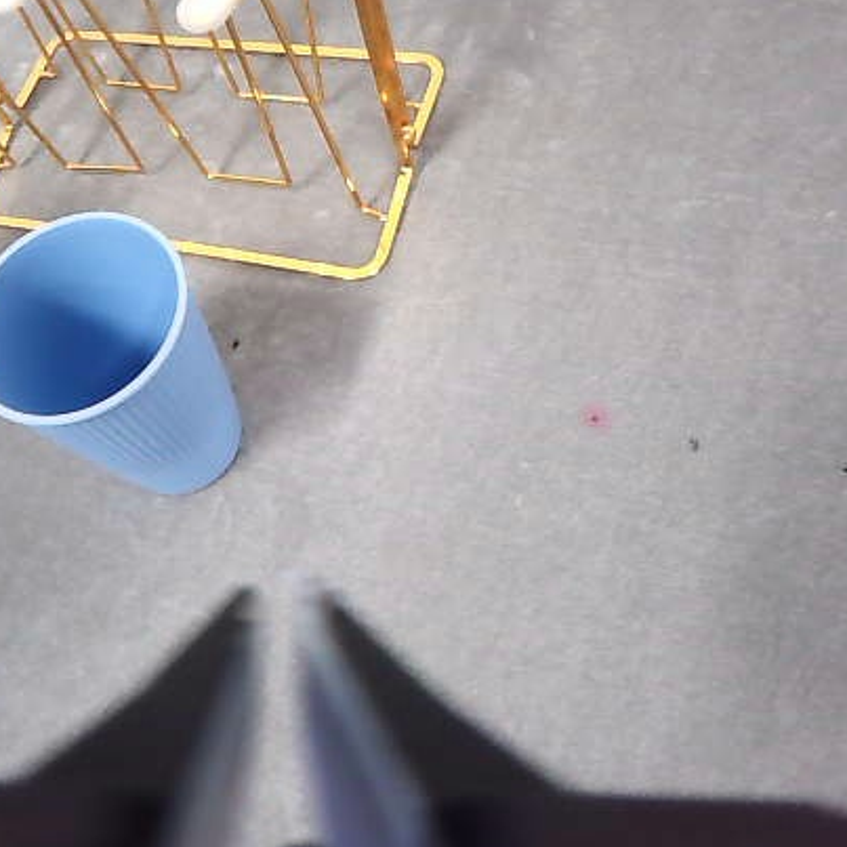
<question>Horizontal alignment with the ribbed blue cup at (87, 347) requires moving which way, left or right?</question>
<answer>Left.</answer>
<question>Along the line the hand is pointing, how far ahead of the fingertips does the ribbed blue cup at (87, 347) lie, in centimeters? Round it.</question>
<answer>27 centimeters.</answer>
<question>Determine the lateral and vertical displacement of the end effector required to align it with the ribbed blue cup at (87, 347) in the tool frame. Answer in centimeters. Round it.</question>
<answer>9 centimeters to the left; 4 centimeters down.</answer>
